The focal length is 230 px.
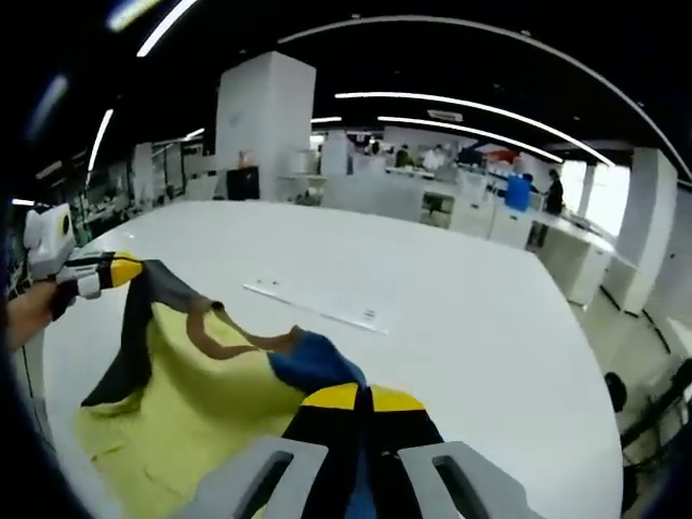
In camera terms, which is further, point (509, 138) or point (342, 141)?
point (509, 138)

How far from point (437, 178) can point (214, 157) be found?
3.431 metres

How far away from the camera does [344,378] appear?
4.58 inches

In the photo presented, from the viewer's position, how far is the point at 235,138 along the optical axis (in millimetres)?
2252

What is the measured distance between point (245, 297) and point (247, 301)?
0.47 inches

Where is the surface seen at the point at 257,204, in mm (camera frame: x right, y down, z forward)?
(-498, -366, 1024)

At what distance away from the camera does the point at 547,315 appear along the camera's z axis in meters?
0.375

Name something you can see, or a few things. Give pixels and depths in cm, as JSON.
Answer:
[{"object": "garment", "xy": [184, 410], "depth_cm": 14.5}, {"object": "template", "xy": [314, 305], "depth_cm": 37.8}]

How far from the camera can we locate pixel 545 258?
243.6 centimetres

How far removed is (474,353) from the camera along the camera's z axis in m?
0.297

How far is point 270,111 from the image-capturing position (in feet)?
6.820

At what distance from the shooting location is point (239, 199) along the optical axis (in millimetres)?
2364

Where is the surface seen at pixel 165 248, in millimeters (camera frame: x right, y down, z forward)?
(-637, -101, 561)

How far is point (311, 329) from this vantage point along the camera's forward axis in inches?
12.97

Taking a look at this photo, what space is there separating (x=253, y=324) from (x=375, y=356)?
190 mm

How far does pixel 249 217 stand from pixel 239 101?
257.8cm

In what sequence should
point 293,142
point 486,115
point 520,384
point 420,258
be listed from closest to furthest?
point 520,384
point 420,258
point 293,142
point 486,115

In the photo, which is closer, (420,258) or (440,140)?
(420,258)
